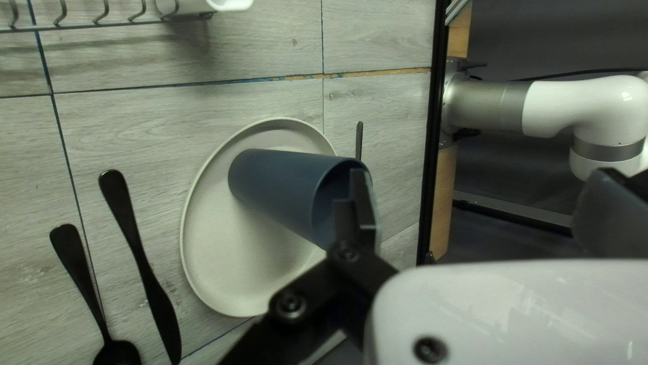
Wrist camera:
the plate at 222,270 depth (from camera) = 17.1 in.
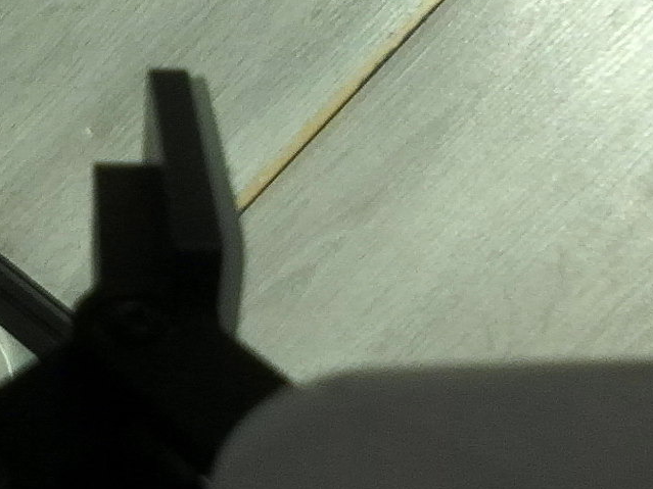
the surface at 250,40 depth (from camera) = 19.5 in.
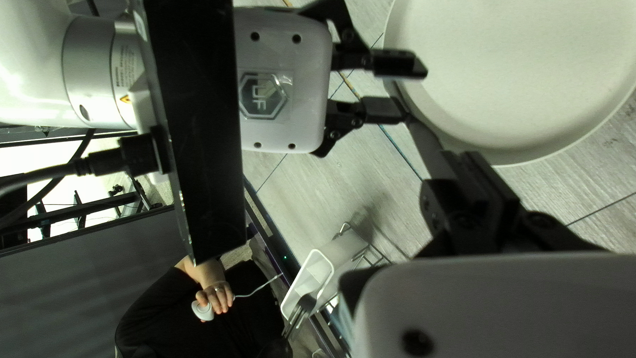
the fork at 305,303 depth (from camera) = 19.1 in.
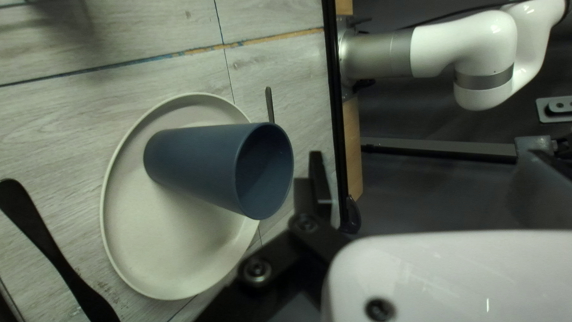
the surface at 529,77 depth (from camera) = 24.2 in.
